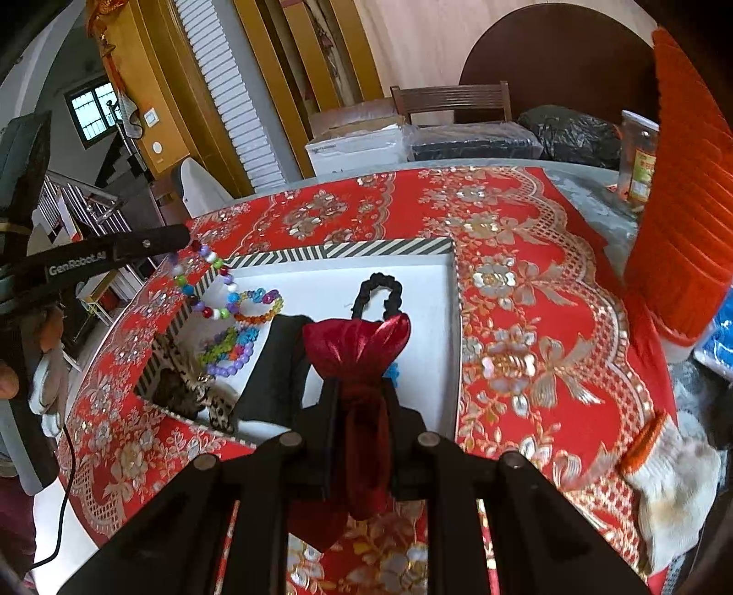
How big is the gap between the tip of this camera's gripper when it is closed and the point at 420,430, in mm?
49

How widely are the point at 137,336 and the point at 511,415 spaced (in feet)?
1.792

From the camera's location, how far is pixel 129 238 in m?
0.106

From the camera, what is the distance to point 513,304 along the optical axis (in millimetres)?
240

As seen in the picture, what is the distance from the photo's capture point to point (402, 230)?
367mm

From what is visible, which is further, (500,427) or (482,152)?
(482,152)

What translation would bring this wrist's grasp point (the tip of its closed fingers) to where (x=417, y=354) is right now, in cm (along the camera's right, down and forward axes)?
(5.3, -0.1, 10.3)

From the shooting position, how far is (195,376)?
25.1 centimetres

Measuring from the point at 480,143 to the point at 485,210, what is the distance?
298 millimetres

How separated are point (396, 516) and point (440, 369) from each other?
4.72 inches

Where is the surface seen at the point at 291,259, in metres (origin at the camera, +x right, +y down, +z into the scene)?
(-0.079, -0.068, 0.343)

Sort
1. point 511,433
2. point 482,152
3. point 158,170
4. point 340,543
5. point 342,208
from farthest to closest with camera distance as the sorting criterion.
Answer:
point 158,170 → point 482,152 → point 342,208 → point 511,433 → point 340,543

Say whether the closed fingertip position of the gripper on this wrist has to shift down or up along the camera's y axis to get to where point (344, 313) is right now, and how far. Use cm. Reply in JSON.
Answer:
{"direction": "up", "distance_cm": 3.6}

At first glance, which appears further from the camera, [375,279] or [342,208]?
[342,208]

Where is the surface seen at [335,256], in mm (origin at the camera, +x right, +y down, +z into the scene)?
(-21, -66, 323)

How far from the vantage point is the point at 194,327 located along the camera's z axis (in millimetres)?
338

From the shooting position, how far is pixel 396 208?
415 mm

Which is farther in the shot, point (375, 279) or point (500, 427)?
point (375, 279)

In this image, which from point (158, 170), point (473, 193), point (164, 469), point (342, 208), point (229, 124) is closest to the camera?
point (164, 469)

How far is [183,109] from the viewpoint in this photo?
0.810 m

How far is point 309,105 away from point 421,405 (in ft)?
4.052

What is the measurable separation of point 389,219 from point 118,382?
500 mm

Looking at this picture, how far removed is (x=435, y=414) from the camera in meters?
0.193

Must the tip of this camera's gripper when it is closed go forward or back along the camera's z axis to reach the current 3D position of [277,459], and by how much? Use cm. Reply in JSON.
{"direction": "back", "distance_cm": 6.1}

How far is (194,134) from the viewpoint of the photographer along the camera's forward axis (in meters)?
0.915

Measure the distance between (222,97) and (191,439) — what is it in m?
1.278

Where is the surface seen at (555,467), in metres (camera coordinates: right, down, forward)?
(0.141, 0.108, 0.136)
